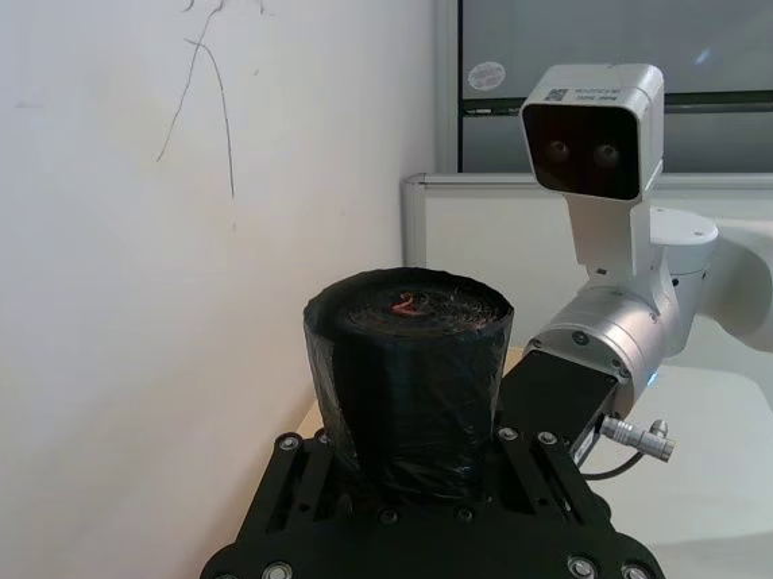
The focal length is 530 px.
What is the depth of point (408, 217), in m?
0.873
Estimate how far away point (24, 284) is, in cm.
25.9
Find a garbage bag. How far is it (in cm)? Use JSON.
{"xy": [412, 385], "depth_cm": 11.9}
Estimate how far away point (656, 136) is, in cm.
18.4
